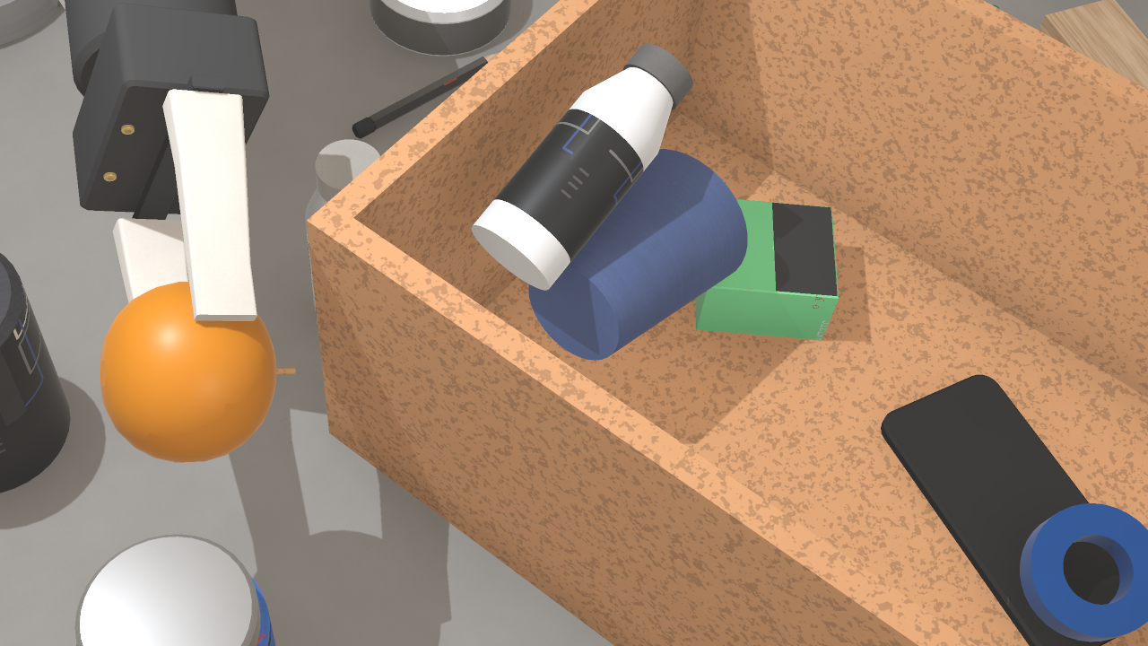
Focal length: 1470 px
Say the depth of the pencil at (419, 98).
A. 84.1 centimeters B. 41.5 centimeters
A
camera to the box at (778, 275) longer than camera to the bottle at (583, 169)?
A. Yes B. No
A
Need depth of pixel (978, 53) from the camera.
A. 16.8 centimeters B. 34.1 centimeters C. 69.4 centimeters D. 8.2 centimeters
C
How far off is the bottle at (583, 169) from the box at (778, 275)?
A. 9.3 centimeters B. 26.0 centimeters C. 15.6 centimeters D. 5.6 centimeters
C
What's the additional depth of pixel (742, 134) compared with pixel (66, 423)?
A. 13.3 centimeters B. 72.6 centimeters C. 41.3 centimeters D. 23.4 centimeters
A
